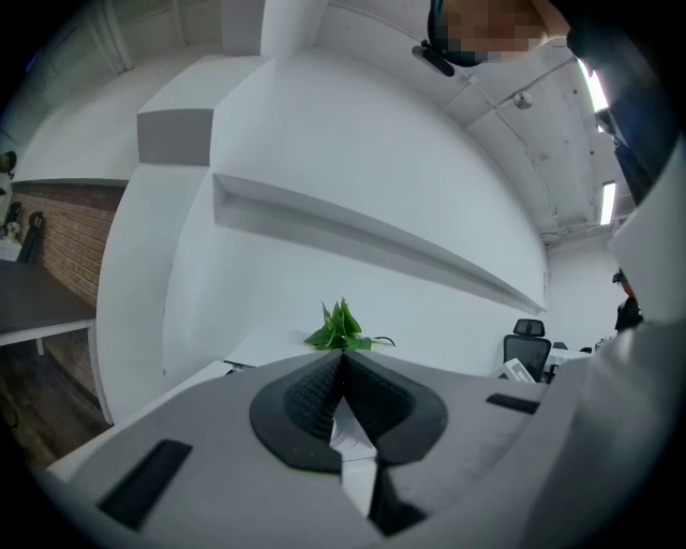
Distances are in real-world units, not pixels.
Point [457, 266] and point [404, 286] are 468mm apart.
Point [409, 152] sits 751mm from the camera.
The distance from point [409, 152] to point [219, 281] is 1150mm.
